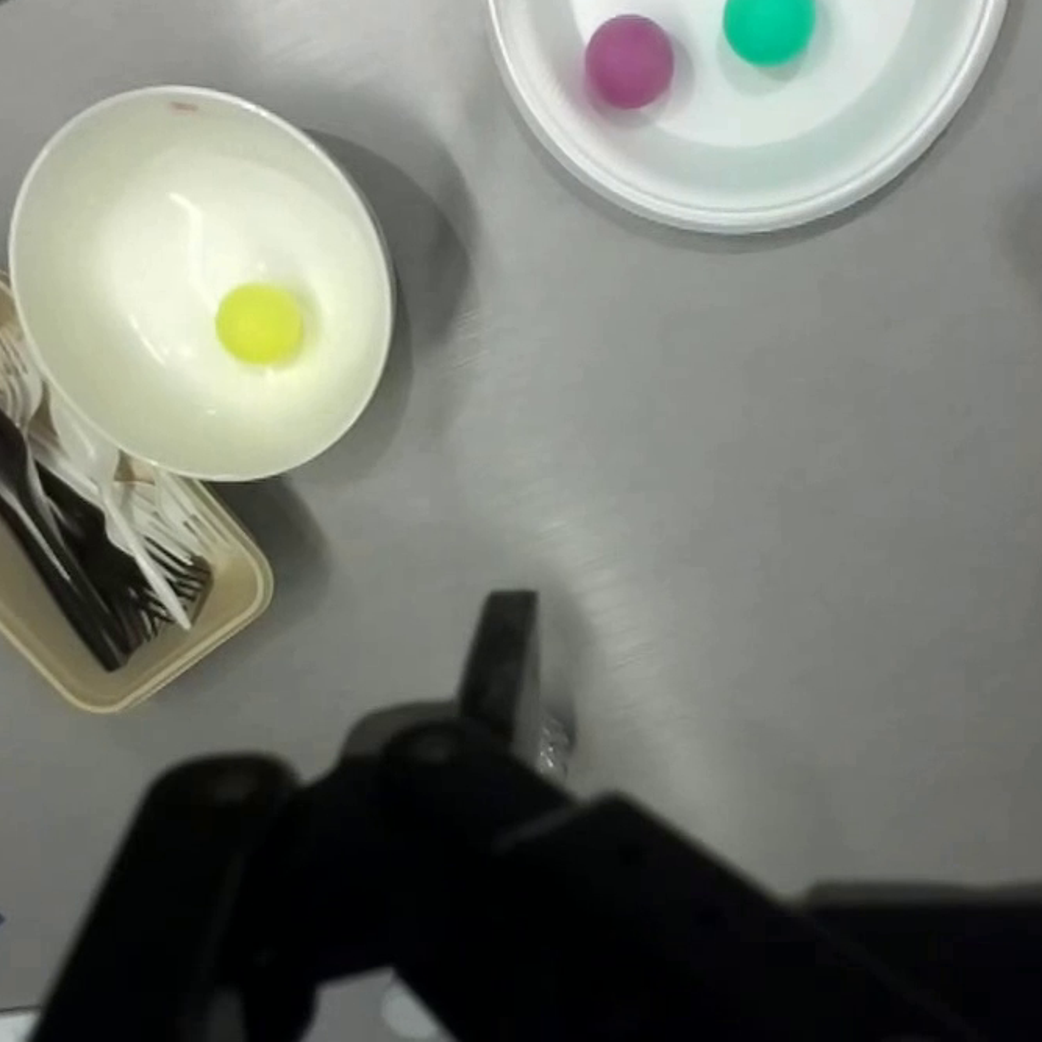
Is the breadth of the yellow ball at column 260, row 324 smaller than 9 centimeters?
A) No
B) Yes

B

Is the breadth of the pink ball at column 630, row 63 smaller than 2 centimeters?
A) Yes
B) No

B

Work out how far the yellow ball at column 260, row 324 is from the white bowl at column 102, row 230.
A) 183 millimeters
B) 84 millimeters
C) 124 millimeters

B

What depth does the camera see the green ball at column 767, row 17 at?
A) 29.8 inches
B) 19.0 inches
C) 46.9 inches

B

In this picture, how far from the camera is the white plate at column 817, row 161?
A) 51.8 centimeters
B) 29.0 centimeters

A

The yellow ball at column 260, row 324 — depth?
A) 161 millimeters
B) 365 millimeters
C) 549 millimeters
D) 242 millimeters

C

